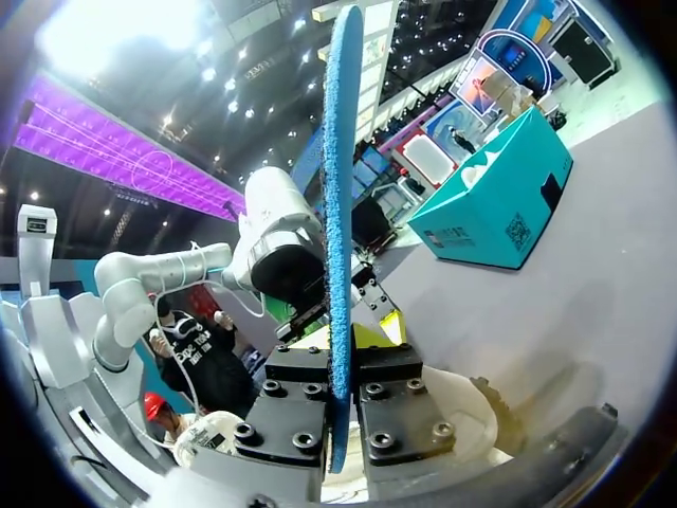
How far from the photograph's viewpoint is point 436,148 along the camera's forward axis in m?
6.699

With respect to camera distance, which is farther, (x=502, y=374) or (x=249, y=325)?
(x=249, y=325)

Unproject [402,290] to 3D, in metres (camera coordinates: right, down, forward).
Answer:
(0.175, 0.140, 0.640)

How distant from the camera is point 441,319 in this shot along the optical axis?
340 millimetres

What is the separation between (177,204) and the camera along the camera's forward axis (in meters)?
5.579

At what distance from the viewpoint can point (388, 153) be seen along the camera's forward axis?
763.0cm

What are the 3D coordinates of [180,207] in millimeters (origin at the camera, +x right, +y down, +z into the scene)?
(-5197, -1127, 5722)

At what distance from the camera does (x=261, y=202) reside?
0.316 meters

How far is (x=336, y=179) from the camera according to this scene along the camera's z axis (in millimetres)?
63

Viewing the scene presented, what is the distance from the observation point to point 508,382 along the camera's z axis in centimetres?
13.5

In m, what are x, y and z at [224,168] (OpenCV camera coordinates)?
(-3.843, -2.416, 6.271)

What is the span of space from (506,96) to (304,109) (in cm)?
603.8

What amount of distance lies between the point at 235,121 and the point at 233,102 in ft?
2.111

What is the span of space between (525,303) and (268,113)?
7.251 m

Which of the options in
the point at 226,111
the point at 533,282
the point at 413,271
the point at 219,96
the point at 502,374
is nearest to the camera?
the point at 502,374

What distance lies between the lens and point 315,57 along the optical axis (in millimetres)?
4883

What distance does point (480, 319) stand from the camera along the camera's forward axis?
0.833 feet

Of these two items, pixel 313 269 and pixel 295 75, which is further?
pixel 295 75

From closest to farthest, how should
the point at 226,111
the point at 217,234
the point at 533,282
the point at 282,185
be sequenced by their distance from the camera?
the point at 533,282 < the point at 282,185 < the point at 226,111 < the point at 217,234

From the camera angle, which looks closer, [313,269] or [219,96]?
[313,269]

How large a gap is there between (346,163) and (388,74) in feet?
29.455

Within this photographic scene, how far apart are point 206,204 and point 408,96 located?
8.285m

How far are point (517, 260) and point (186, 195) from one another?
24.877ft
